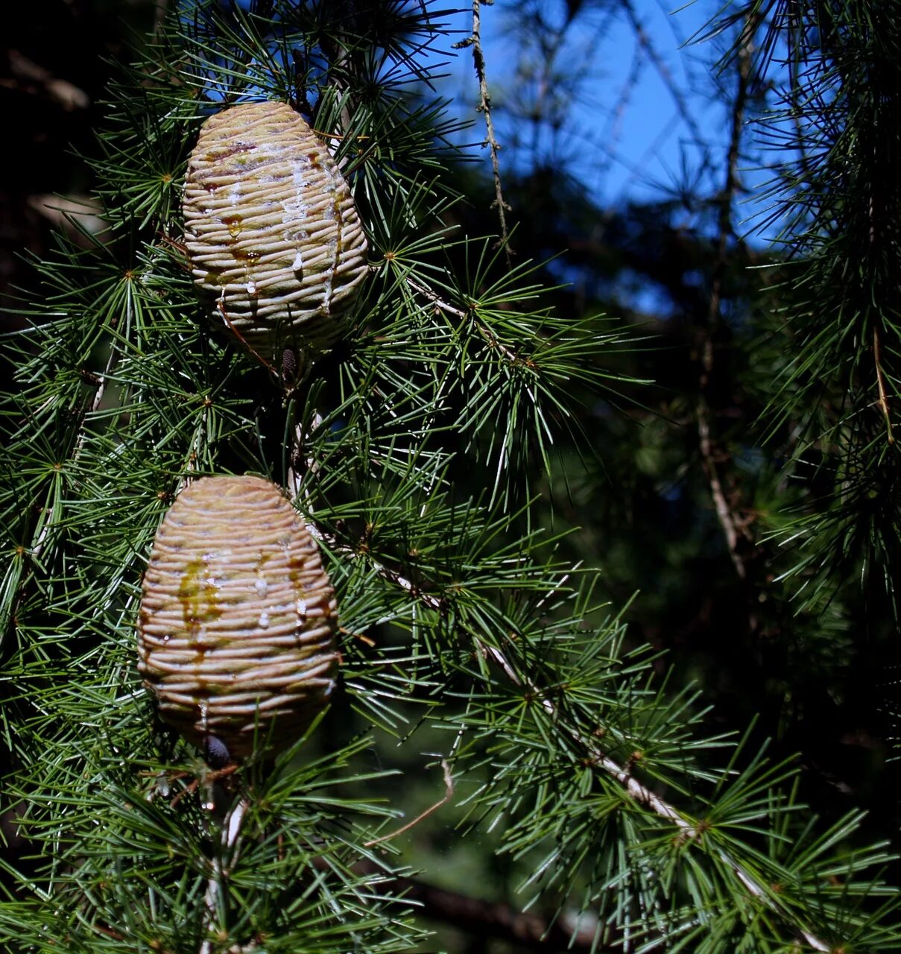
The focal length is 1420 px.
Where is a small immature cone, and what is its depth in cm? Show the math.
Pixel: (236, 617)
Edges: (223, 476), (248, 755)
Size in pixels = √((248 − 223)² + (755 − 476)²) = 280 px
True size ≈ 8.3 cm
Depth = focal length × true size / size in pixels = 1420 × 8.3 / 280 = 42.1 cm
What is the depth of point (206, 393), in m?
0.484
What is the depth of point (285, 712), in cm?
42.0
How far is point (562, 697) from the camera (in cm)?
45.9
